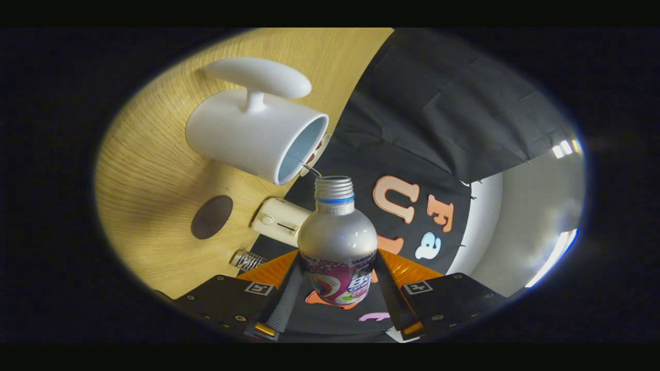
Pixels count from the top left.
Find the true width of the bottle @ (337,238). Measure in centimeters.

Just about 5.8 centimeters.

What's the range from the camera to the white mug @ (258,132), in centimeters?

Estimated at 8.7 centimeters.

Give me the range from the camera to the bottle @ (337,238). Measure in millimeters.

108 millimeters from the camera.

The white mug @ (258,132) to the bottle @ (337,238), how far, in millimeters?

Roughly 92 millimeters in a straight line.

